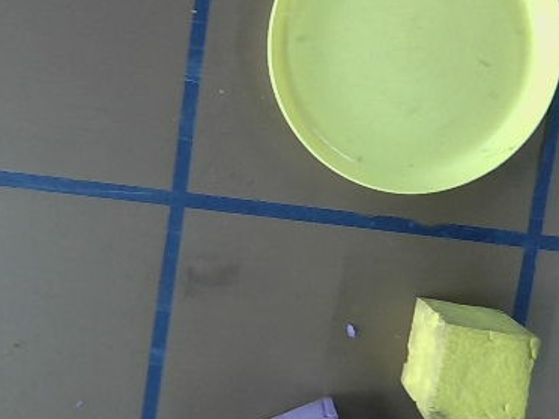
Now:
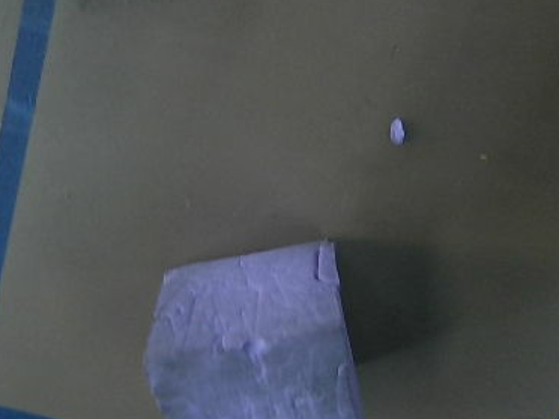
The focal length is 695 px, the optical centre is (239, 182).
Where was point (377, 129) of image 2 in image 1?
[340, 331]
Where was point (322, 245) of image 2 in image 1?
[324, 399]
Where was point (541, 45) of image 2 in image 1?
[410, 277]
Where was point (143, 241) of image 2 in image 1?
[229, 414]
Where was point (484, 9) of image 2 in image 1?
[379, 265]
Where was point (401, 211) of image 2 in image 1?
[363, 372]
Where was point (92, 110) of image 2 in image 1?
[195, 346]
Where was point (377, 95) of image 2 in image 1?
[338, 314]
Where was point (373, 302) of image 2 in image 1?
out of view
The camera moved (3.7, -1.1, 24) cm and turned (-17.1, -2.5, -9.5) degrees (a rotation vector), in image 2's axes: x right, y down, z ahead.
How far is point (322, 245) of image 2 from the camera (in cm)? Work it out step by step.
Match in image 1: (324, 399)
Lens distortion: small
Without the rotation = (324, 399) rotated by (17.1, 2.5, 9.5) degrees = (331, 199)
Parallax in y = 199 - 245 = -46 px
Pixels from centre = 199 - 182 = 17 px
Depth = (focal length * move down - pixels from centre * move ahead) / parallax = (695 * (-1.1) - 17 * 24) / (-46) = (-764.5 - 408) / (-46) = -1172.5 / (-46) = 25.5 cm
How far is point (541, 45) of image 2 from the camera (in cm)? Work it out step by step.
Match in image 1: (410, 277)
Lens distortion: small
Without the rotation = (410, 277) rotated by (17.1, 2.5, 9.5) degrees = (441, 99)
Parallax in x = 441 - 541 = -100 px
Pixels from centre = 441 - 239 = 202 px
Depth = (focal length * move right - pixels from centre * move ahead) / parallax = (695 * 3.7 - 202 * 24) / (-100) = (2571.5 - 4848) / (-100) = -2276.5 / (-100) = 22.8 cm
